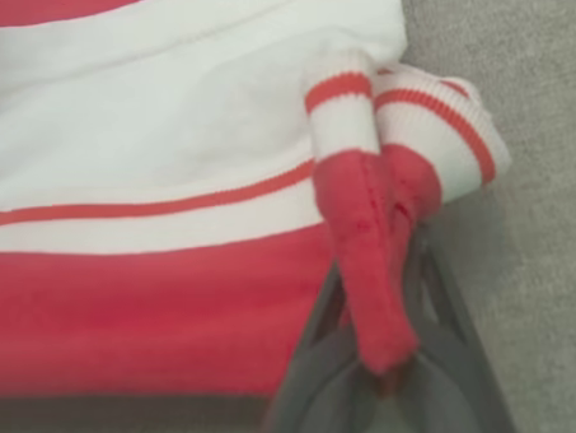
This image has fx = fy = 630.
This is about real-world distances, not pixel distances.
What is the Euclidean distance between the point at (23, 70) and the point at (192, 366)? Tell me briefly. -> About 11.7 cm, straight-line.
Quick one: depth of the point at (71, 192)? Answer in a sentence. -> It's about 15.6 cm away.
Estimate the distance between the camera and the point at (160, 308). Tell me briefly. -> Roughly 12.7 cm from the viewpoint.
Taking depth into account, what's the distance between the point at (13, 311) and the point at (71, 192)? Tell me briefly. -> Estimated: 3.1 cm.
